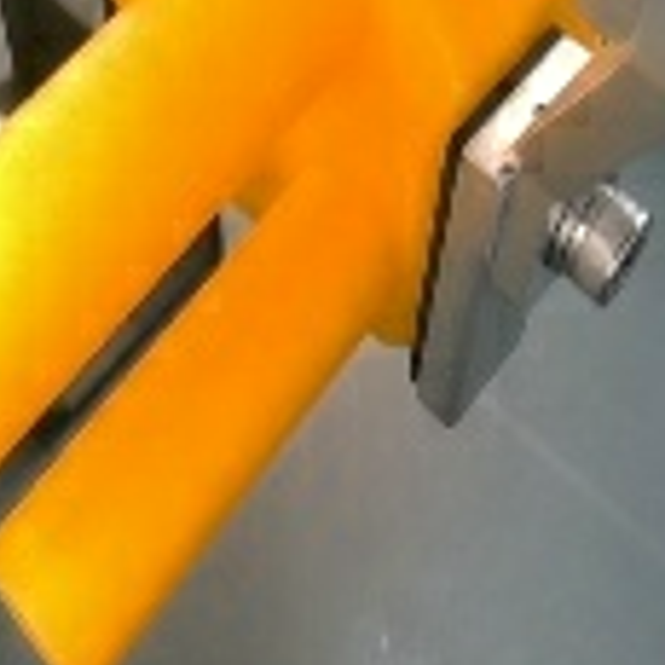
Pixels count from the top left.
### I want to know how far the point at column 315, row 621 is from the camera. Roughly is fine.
28 cm

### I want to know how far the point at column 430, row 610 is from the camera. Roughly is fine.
28 cm

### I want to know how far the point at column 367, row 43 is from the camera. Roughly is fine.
12 cm

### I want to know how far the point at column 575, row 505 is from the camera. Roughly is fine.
30 cm

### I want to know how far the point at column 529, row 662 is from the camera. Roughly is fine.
28 cm

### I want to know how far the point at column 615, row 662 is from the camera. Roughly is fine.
28 cm

